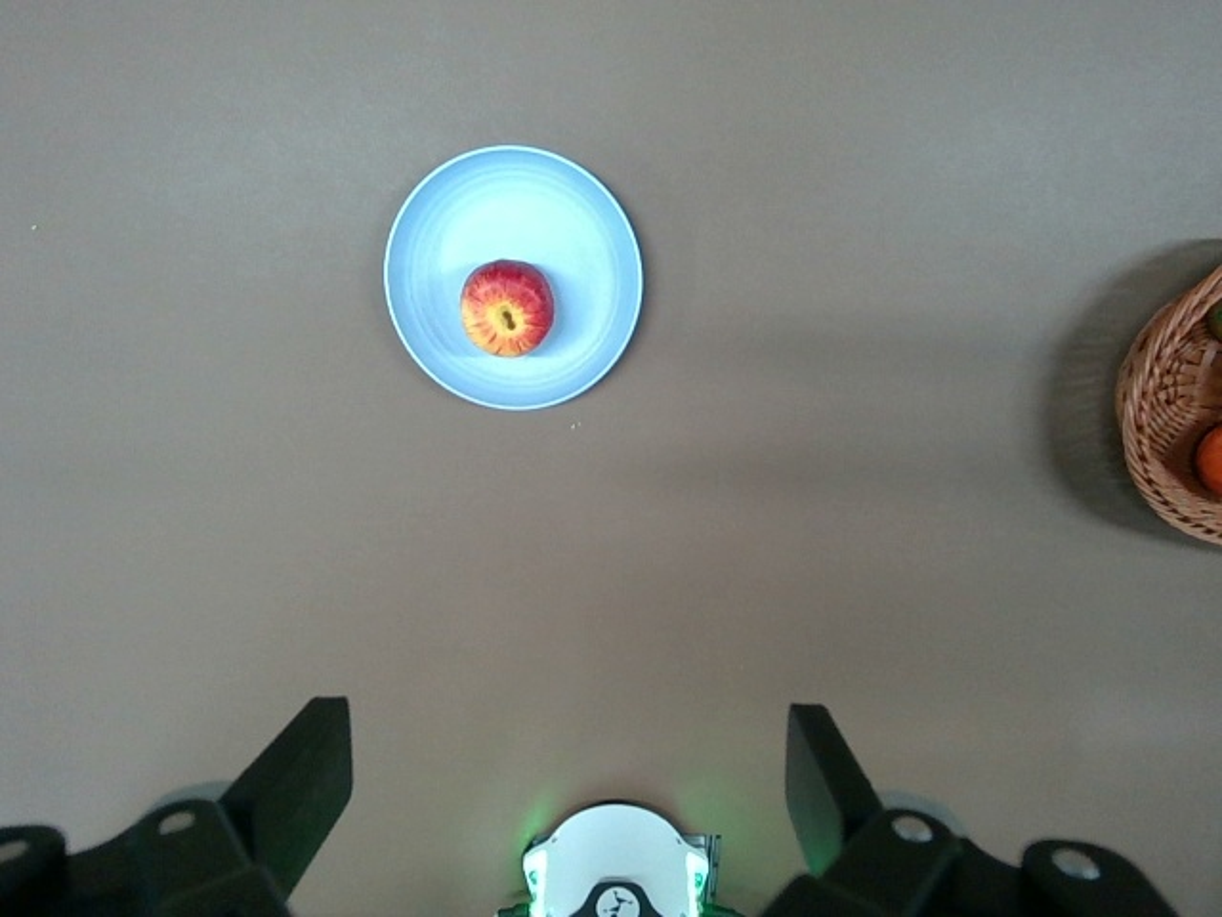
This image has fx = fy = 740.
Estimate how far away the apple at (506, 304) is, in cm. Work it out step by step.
Actual size ≈ 6.9 cm
Edge pixels: (506, 260), (506, 356)
Size in pixels = 356 - 260 = 96 px
Distance = focal length · actual size / size in pixels = 740 · 6.9 / 96 = 53.2 cm
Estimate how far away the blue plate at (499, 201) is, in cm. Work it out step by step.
Actual size ≈ 19.8 cm
Edge pixels: (513, 148), (513, 407)
Size in pixels = 407 - 148 = 259 px
Distance = focal length · actual size / size in pixels = 740 · 19.8 / 259 = 56.6 cm
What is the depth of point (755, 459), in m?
0.64
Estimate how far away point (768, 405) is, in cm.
62.6
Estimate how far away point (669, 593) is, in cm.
67.6
